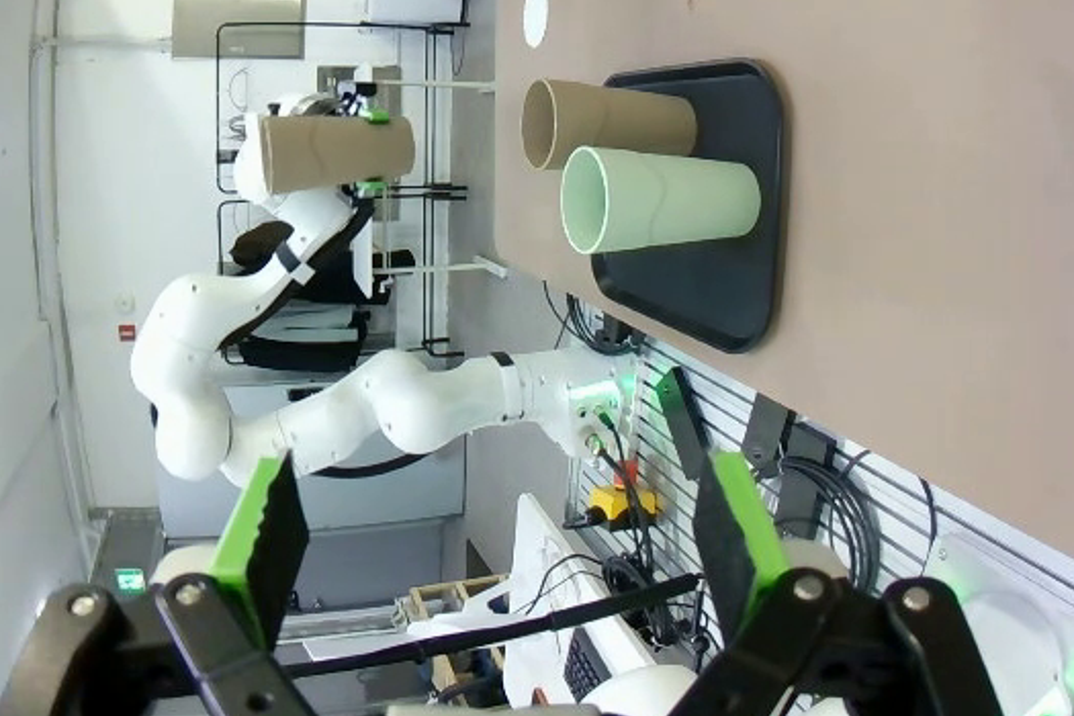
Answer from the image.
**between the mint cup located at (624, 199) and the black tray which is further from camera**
The black tray.

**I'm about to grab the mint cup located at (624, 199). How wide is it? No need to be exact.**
7 cm.

